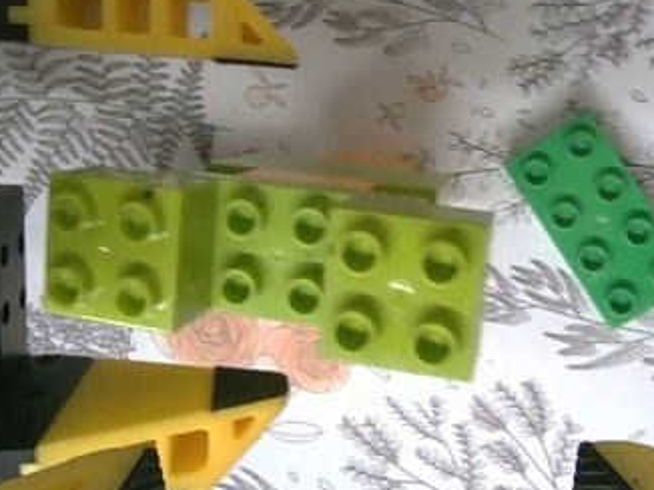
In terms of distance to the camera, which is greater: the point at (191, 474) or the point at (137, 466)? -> point at (191, 474)
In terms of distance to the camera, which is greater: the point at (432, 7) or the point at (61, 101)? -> point at (61, 101)
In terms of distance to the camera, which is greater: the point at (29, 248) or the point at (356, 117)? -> point at (29, 248)
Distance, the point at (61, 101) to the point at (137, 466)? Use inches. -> 9.8
